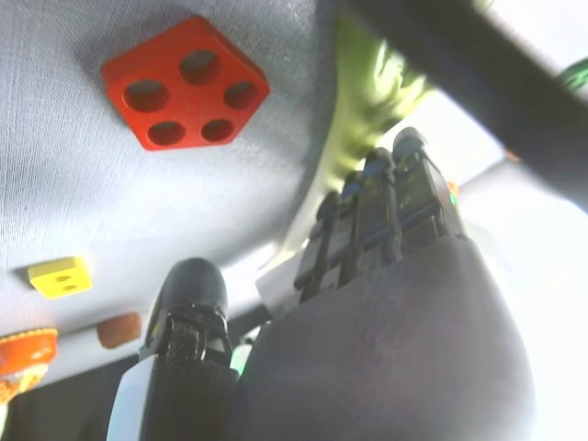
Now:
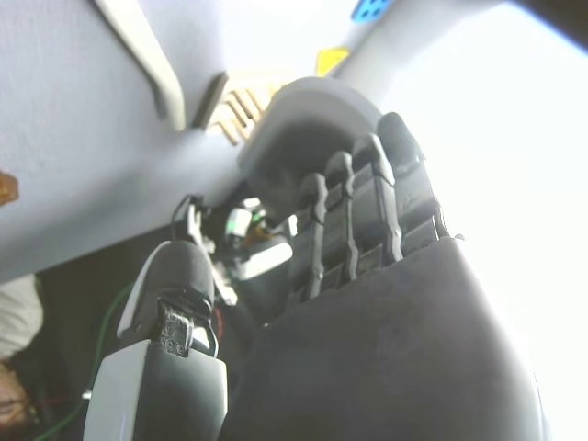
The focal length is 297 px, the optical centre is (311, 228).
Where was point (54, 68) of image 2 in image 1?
[231, 259]
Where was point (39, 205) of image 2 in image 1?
hidden
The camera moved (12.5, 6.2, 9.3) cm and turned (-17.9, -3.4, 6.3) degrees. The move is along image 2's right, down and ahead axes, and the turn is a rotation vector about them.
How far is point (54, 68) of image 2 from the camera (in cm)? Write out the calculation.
In image 1: (231, 259)
Lens distortion: small
Corrected for the turn = (231, 259) rotated by (17.9, 3.4, -6.3) degrees = (248, 173)
Disparity in x = 248 - 54 = 194 px
Pixels from centre = 248 - 311 = -63 px
Depth = (focal length * move right - pixels from centre * move ahead) / disparity = (297 * 12.5 - (-63) * 9.3) / 194 = (3712.5 - (-585.9)) / 194 = 4298.4 / 194 = 22.2 cm
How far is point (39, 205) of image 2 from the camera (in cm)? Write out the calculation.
In image 1: hidden, so can't triangulate
Estimated depth: about 37.8 cm
